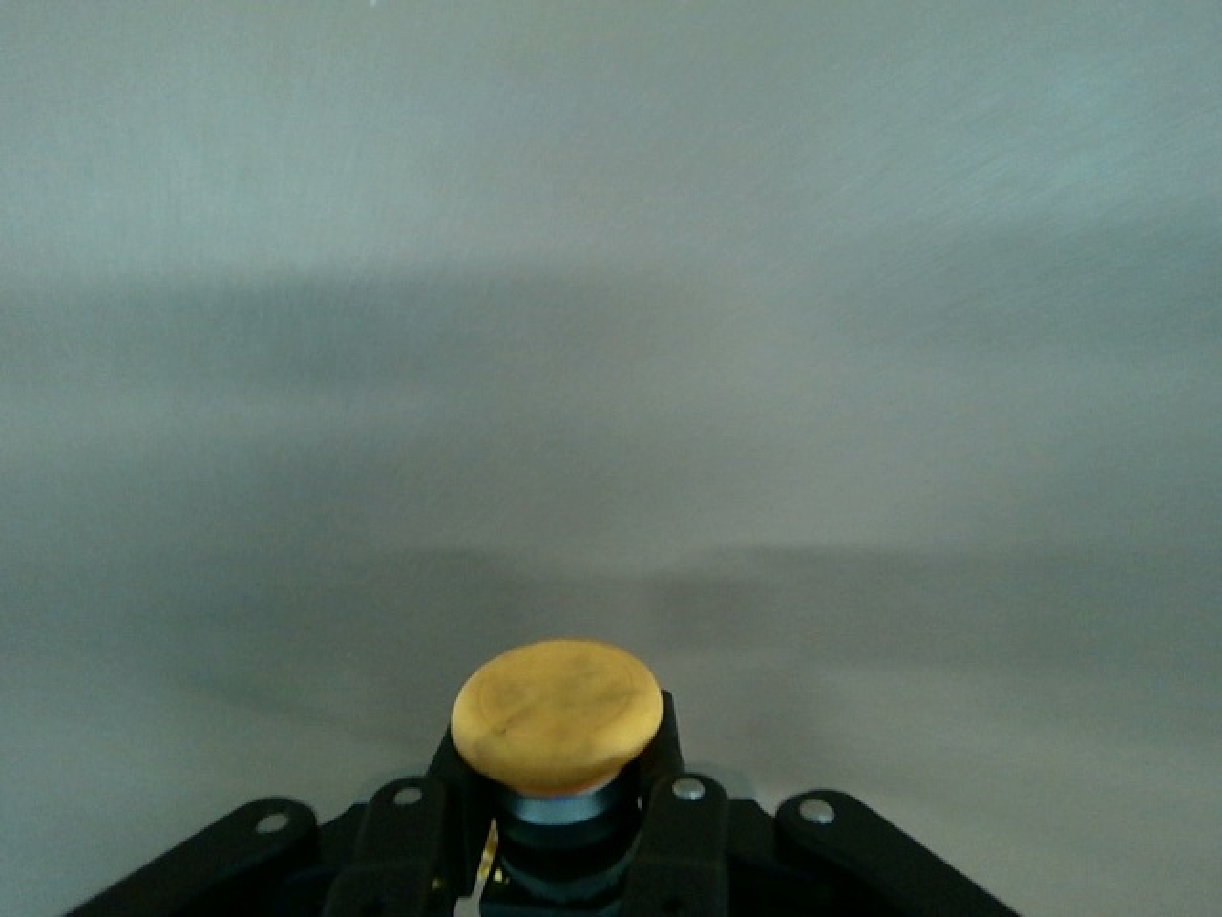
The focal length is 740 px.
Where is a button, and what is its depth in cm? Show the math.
Position in the image: (548, 721)
Endpoints: (451, 718), (659, 718)
Size in pixels = 659 - 451 = 208 px
True size ≈ 3.8 cm
Depth = focal length · true size / size in pixels = 740 · 3.8 / 208 = 13.5 cm
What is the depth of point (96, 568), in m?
0.237
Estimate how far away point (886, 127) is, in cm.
17.5
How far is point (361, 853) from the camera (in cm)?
10.0
